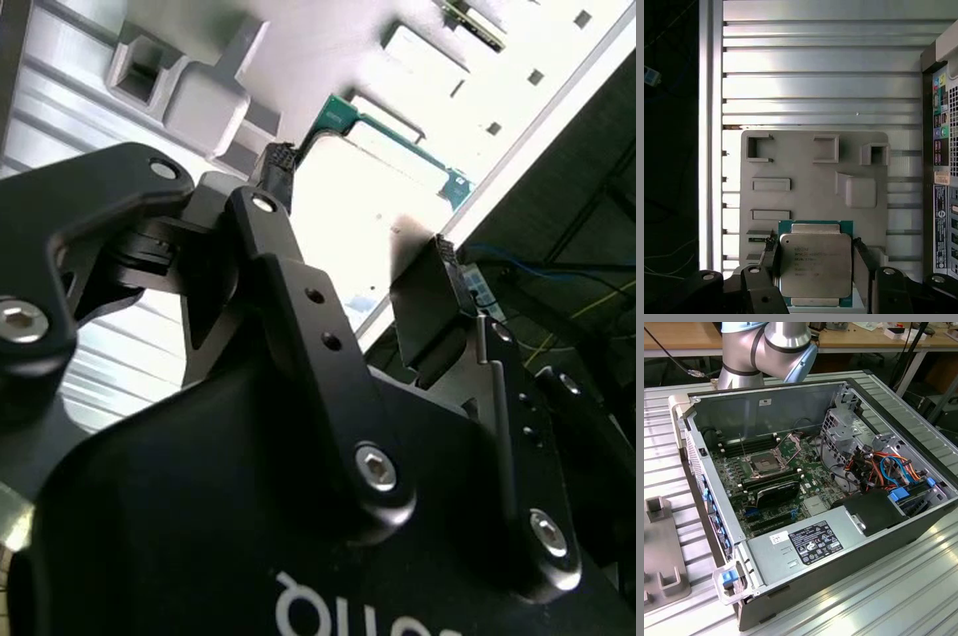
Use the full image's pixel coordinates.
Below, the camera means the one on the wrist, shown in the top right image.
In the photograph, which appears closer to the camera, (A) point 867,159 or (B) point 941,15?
(A) point 867,159

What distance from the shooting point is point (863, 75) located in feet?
1.286

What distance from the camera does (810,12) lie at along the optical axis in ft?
1.296

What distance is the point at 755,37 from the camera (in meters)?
0.396

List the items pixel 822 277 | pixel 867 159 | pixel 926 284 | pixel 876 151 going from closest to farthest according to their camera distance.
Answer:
pixel 926 284
pixel 822 277
pixel 867 159
pixel 876 151

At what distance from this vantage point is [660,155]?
3.994 feet

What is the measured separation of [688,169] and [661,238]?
1.180ft

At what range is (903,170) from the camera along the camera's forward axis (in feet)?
1.275

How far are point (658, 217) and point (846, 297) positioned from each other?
4.265ft

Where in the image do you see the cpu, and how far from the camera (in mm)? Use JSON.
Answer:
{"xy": [815, 255], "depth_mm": 149}

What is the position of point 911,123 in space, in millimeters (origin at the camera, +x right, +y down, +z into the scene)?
(165, -50, 390)

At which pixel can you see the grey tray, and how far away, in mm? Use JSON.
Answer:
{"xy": [786, 164], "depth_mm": 385}

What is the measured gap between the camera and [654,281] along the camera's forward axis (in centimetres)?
121.8

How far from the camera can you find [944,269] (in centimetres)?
36.8

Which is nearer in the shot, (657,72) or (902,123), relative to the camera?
(902,123)

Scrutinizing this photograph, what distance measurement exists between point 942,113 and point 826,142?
0.161 metres

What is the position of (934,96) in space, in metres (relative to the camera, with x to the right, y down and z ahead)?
(0.186, -0.084, 0.361)

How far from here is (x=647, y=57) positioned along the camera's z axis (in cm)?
122.4

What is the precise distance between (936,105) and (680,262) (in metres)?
1.284
